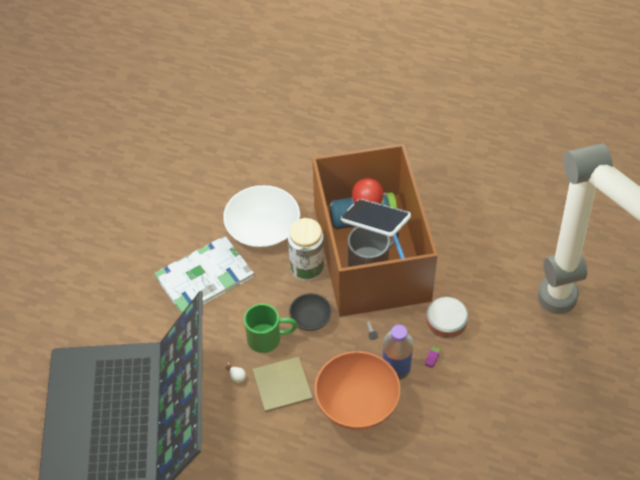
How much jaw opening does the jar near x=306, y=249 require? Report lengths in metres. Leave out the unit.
0.07

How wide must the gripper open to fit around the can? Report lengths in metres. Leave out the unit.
0.08

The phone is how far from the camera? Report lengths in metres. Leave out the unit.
2.30

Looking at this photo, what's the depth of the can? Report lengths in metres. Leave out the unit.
2.29

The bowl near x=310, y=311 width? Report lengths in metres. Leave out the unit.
0.09

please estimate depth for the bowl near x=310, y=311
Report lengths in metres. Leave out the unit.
2.34

